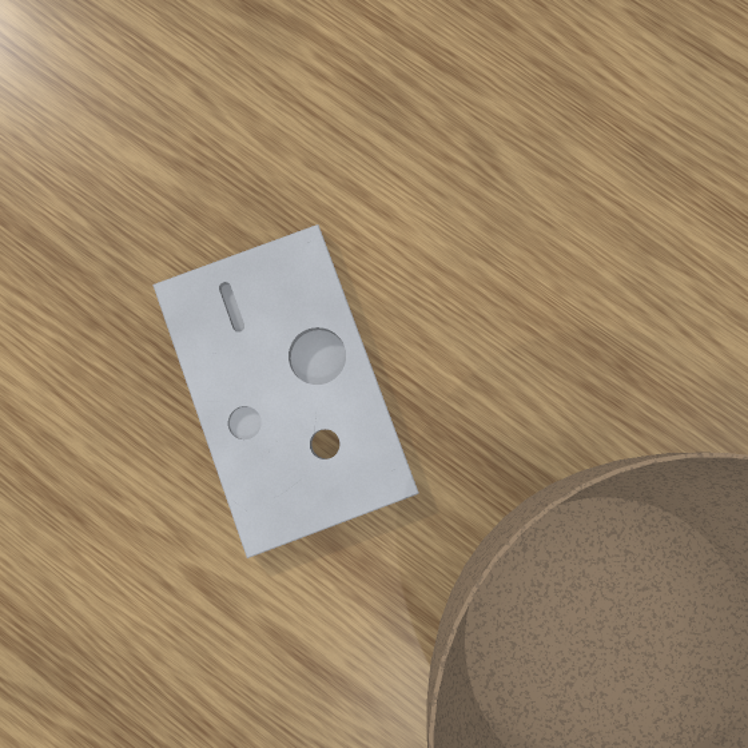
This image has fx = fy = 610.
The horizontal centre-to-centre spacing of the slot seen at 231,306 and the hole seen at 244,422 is 5 centimetres.
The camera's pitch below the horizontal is 85 degrees.
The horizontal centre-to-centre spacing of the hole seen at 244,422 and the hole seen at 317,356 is 4 centimetres.
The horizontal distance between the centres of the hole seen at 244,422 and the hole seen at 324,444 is 3 centimetres.
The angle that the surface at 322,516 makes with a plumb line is 90 degrees.
